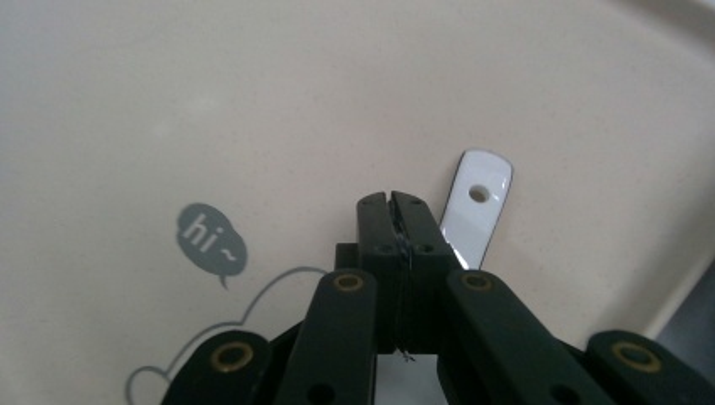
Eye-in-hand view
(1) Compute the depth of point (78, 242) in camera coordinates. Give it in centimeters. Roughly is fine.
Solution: The camera is 13 centimeters from point (78, 242).
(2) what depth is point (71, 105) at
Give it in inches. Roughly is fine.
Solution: 6 inches, roughly.
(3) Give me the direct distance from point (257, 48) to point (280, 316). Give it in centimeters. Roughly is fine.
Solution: 11 centimeters
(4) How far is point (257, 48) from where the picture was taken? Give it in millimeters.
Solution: Maybe 152 millimeters.
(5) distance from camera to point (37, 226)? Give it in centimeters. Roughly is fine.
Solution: It's roughly 13 centimeters from the lens.
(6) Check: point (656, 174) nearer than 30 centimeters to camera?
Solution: Yes.
